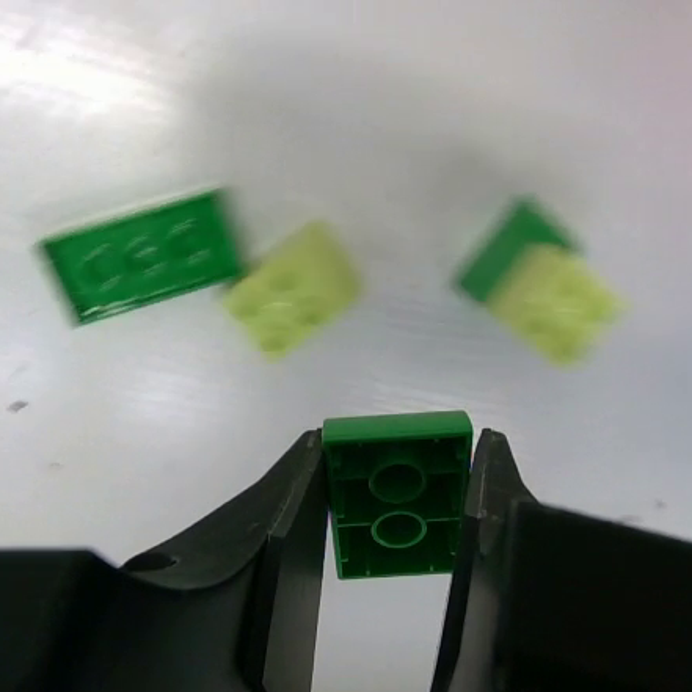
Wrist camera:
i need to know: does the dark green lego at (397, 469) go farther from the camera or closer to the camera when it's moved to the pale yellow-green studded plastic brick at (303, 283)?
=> farther
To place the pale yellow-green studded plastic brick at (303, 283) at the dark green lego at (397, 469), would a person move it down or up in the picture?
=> down
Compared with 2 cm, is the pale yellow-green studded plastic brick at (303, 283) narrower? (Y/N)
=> N
